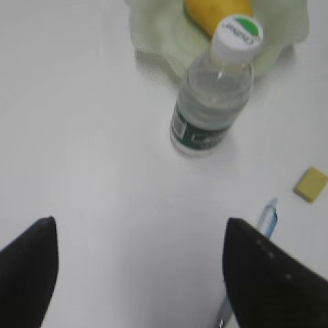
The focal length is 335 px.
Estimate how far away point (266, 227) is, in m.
0.336
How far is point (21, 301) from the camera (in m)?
0.088
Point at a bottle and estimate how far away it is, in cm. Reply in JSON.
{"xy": [210, 103], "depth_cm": 26.9}
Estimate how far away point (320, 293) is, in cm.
7.3
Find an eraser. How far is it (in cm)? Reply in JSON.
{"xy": [311, 184], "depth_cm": 34.7}
